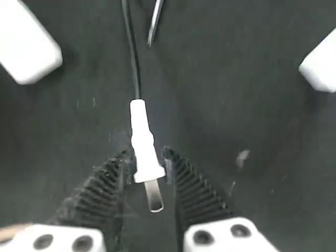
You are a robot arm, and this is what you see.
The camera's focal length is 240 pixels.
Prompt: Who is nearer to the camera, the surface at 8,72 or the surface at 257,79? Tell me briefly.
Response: The surface at 8,72 is in front.

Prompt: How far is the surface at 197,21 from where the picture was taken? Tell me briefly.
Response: About 6.8 in from the camera.

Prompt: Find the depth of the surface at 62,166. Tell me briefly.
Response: Somewhere near 7.2 in.

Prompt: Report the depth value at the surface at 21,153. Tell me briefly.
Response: About 6.9 in.

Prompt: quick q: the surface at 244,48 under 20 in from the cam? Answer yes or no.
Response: Yes

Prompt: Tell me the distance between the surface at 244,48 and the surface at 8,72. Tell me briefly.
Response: About 6.7 in apart.

